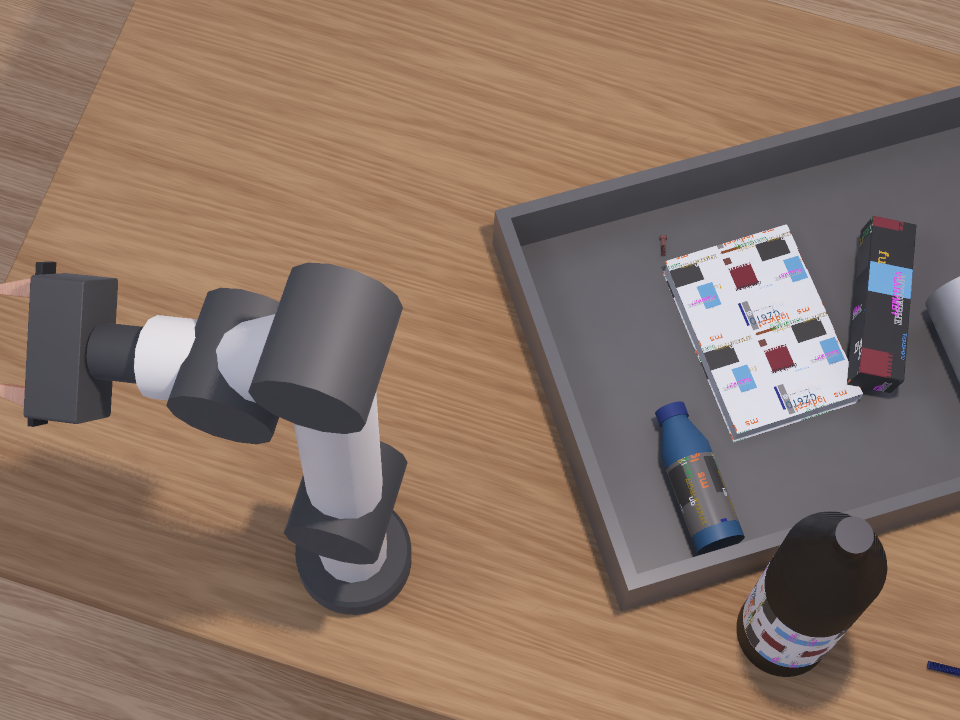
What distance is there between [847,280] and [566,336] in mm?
293

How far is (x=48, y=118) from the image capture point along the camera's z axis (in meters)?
2.681

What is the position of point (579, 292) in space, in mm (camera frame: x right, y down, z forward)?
(100, -68, 1836)

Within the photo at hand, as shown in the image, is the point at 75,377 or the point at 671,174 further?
the point at 671,174

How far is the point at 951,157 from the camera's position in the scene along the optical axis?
1.906 m

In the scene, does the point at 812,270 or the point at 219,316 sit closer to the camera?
the point at 219,316

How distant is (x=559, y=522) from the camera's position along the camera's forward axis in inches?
68.80

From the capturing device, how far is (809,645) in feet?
5.185

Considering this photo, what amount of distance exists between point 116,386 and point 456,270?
1.170 ft

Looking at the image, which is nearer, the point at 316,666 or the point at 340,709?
the point at 316,666

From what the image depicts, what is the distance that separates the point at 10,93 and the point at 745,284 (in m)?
1.338

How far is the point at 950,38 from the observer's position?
9.101 feet

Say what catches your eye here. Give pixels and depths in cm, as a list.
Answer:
- book [760, 333]: 179.7 cm

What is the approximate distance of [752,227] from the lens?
1.869 m

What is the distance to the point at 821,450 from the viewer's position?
1779 millimetres

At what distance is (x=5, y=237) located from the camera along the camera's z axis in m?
2.607

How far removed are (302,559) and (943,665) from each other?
60.3cm

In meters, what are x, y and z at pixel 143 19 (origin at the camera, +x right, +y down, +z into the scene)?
(-0.359, -0.363, 1.947)
